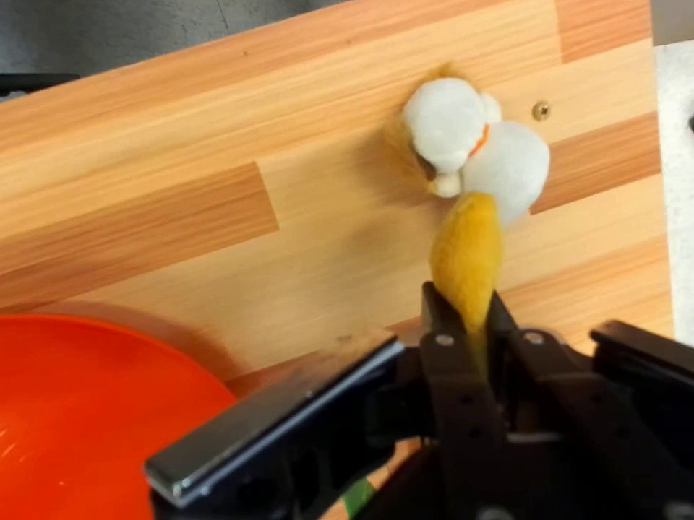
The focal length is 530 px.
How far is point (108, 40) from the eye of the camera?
72.0 centimetres

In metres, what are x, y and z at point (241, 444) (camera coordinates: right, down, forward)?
(-0.018, 0.031, 0.091)

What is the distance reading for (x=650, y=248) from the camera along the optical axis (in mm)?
252

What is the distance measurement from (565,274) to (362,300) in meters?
0.10

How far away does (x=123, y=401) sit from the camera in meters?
0.24

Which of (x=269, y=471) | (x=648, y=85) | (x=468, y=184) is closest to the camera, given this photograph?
(x=269, y=471)

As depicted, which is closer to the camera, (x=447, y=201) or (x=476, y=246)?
(x=476, y=246)

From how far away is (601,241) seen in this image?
24.7cm

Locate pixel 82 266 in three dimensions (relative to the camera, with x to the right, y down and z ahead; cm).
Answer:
(-10.7, 0.3, 22.1)

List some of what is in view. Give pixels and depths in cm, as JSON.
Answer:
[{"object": "red plastic plate", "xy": [49, 412], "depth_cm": 23.9}, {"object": "stuffed carrot", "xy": [468, 248], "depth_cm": 15.8}, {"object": "wooden counter", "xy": [317, 289], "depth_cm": 23.8}]

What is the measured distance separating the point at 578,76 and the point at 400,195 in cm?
9.1

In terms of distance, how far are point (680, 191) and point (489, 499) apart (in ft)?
3.31

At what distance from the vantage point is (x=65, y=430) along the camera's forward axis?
0.24m

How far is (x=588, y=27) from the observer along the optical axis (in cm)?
21.4

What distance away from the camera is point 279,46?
0.20m

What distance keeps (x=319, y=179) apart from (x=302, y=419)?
0.449 ft

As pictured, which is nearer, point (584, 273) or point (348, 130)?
point (348, 130)

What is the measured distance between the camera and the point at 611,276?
0.836 feet
